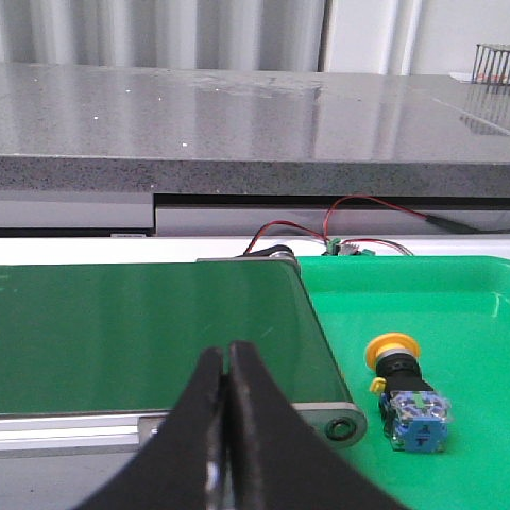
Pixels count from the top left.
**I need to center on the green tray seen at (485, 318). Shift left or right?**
Right

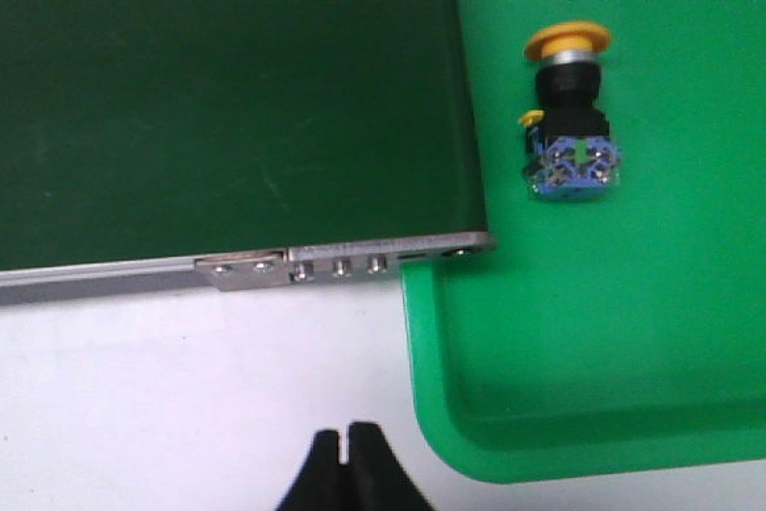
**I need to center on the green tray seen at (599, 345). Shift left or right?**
Right

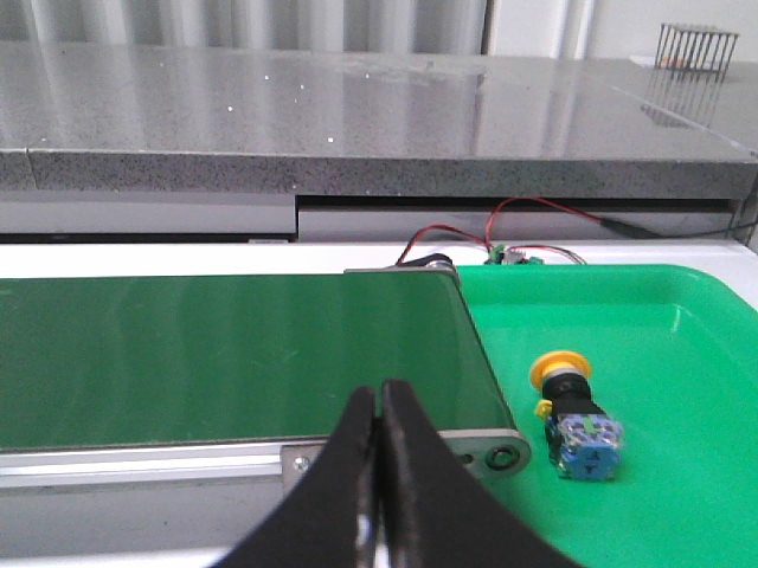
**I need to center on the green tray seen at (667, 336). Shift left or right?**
Right

